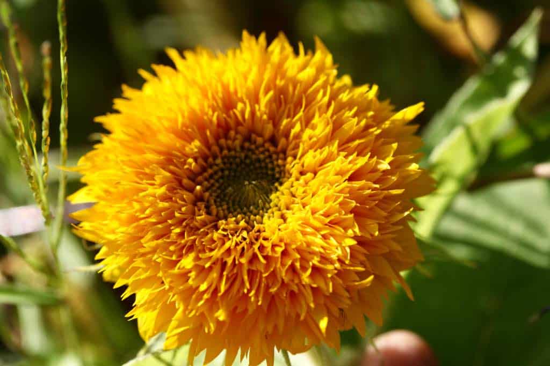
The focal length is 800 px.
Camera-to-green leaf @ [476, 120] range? 26.1 centimetres
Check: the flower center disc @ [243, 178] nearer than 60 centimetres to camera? Yes
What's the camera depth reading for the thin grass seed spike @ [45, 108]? 21.8 centimetres
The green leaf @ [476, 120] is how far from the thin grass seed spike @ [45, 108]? 13.5 centimetres
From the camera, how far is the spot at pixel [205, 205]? 23.7 centimetres
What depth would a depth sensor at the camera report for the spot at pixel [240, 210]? 23.8 centimetres
